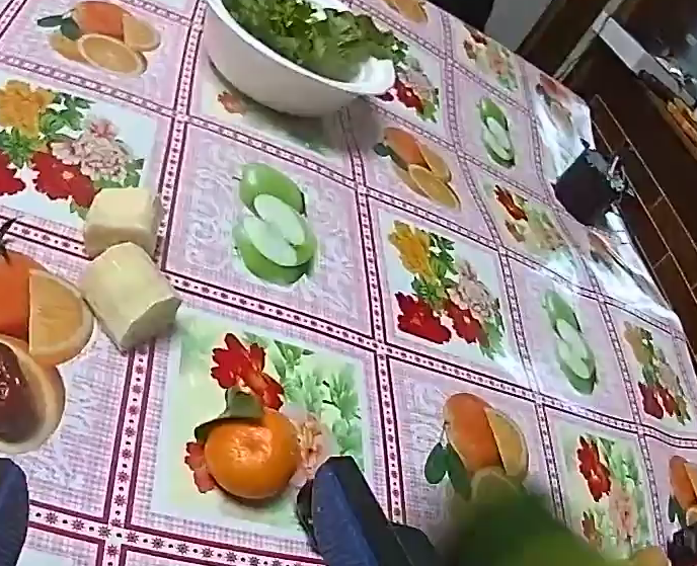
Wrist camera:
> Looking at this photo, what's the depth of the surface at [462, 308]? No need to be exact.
approximately 39 cm
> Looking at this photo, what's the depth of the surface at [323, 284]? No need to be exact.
approximately 33 cm
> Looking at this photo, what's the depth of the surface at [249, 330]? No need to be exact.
approximately 28 cm
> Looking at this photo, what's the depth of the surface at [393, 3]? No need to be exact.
approximately 58 cm
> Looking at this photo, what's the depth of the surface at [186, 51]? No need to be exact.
approximately 41 cm
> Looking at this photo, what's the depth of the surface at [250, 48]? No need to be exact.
approximately 35 cm
